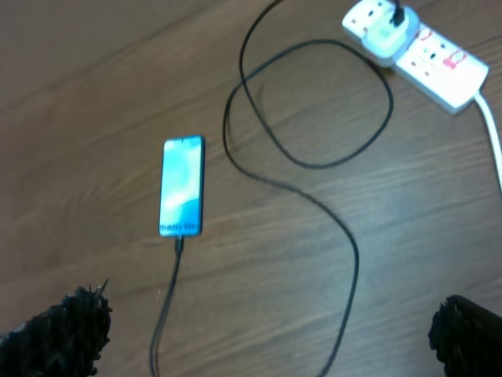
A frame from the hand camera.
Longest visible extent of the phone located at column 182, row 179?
15.8 centimeters
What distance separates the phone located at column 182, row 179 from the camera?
53.6 centimeters
